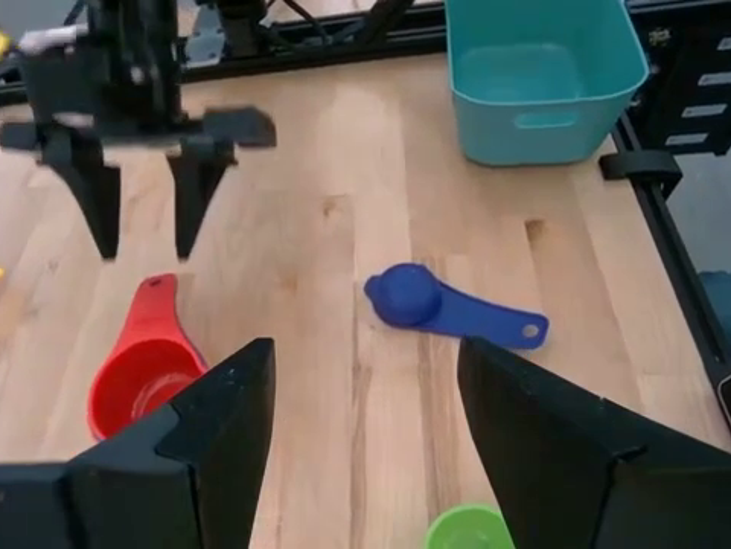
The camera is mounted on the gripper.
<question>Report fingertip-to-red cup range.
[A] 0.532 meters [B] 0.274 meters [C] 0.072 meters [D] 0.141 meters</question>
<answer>B</answer>
